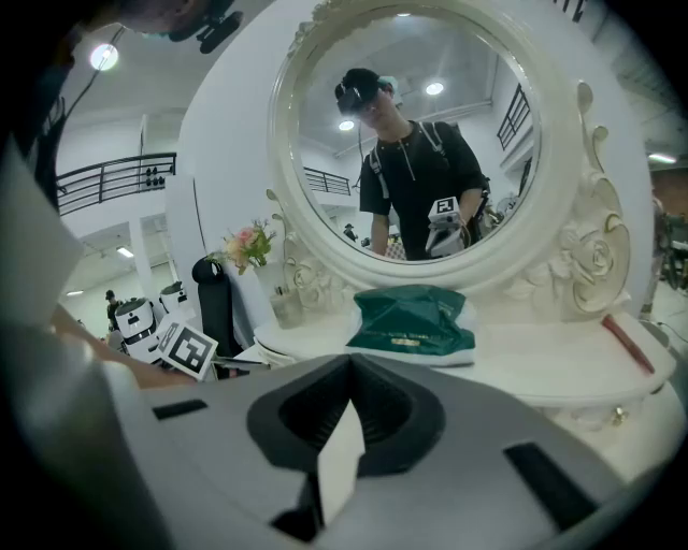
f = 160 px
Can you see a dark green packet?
Yes.
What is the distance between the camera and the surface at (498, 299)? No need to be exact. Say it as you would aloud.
Seventeen centimetres.
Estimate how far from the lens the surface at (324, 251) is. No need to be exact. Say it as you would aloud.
Thirty centimetres.
